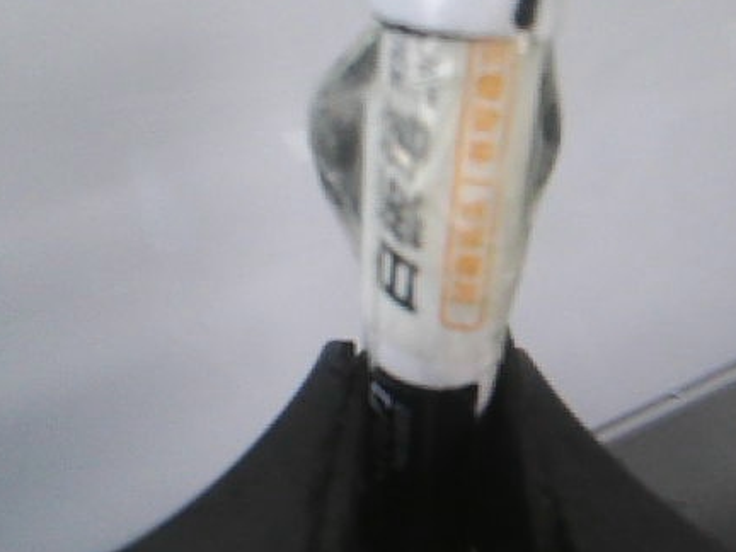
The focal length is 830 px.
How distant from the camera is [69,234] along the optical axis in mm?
211

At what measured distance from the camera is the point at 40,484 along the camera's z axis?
9.75 inches

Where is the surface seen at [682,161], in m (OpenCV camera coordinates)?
(0.105, -0.038, 0.272)

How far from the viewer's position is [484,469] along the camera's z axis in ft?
0.34

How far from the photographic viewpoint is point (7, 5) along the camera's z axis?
0.18 metres

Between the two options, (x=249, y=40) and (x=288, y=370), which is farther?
(x=288, y=370)

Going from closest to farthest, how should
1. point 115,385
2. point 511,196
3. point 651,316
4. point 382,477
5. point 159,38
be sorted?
point 511,196
point 382,477
point 159,38
point 115,385
point 651,316

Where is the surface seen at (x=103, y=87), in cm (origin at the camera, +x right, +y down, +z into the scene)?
(-6.2, -4.4, 19.9)

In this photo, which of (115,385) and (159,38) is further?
(115,385)

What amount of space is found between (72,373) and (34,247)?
38 mm

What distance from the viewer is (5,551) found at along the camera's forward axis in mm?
260

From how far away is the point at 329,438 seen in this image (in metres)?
0.09

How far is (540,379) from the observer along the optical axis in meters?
0.10

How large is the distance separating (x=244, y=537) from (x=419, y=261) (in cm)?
3.0

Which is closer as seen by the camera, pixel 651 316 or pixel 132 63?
pixel 132 63

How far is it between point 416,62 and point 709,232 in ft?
0.84

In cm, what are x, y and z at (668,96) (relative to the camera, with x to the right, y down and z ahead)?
(9.5, -5.6, 25.4)

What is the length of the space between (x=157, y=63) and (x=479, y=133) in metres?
0.14

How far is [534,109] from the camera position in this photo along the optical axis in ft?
0.25

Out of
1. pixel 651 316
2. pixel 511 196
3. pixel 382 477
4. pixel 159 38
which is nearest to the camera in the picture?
pixel 511 196

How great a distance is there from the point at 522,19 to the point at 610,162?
20.0cm

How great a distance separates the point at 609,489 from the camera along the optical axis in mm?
81
